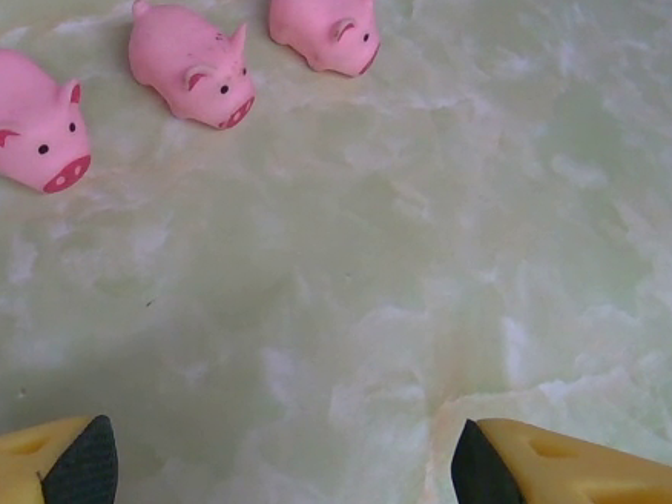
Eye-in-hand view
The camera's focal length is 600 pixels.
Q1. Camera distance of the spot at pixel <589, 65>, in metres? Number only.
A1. 0.295

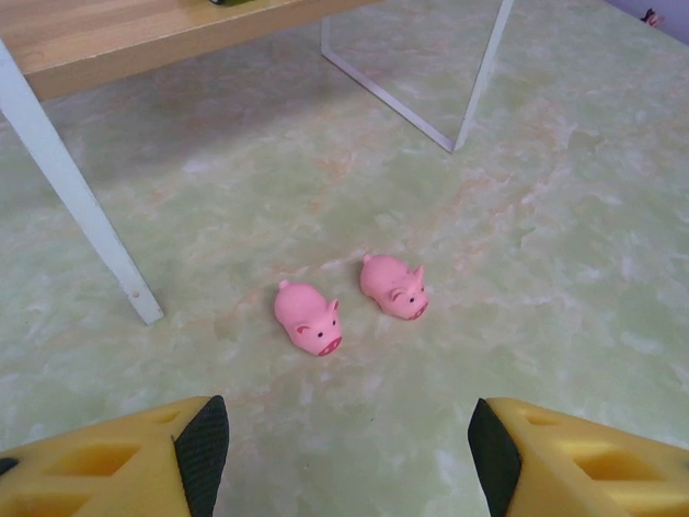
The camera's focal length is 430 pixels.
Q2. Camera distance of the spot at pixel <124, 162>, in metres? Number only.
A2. 0.353

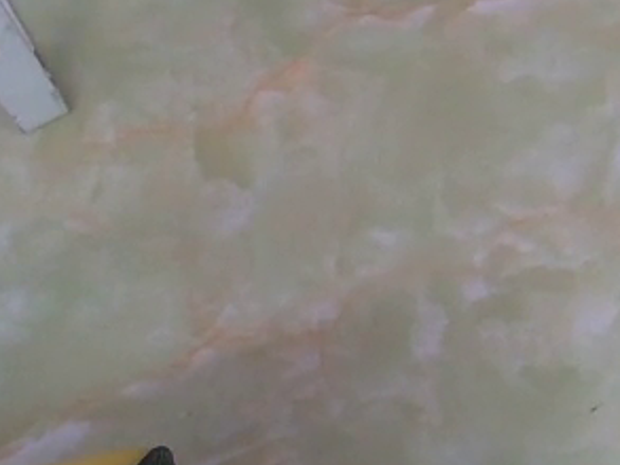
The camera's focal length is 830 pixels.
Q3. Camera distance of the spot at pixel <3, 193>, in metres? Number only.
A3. 0.204

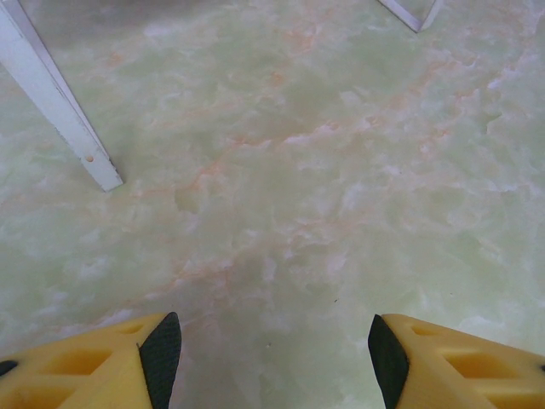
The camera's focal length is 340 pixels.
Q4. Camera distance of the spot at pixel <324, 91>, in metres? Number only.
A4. 0.251

